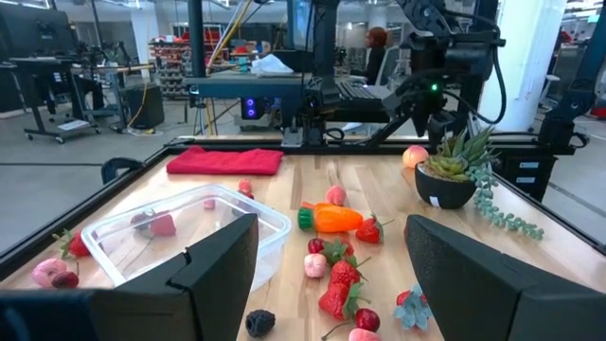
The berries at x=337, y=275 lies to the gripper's right.
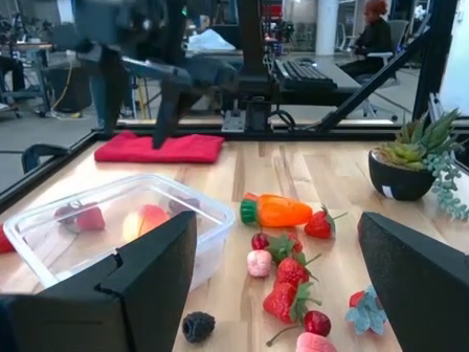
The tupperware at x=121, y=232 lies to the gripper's left.
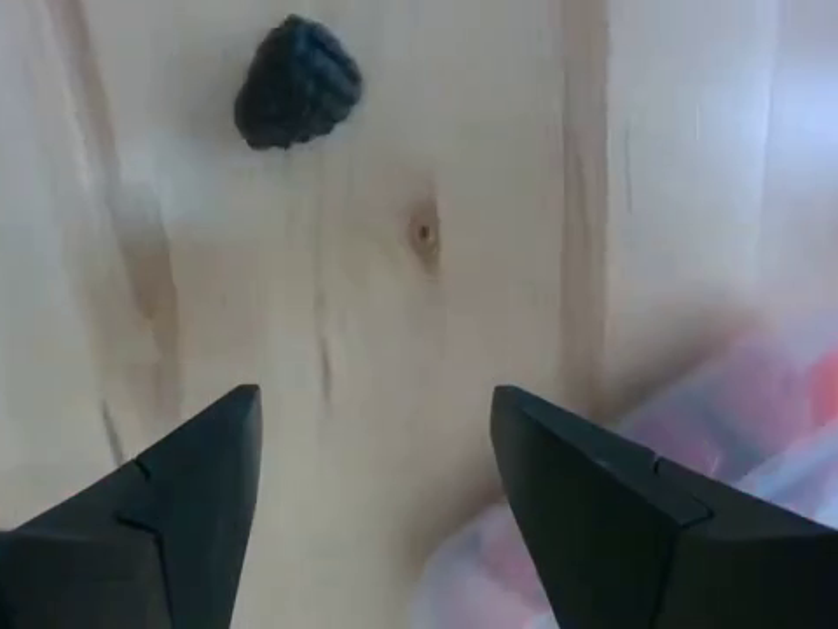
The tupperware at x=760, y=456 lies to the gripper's right.
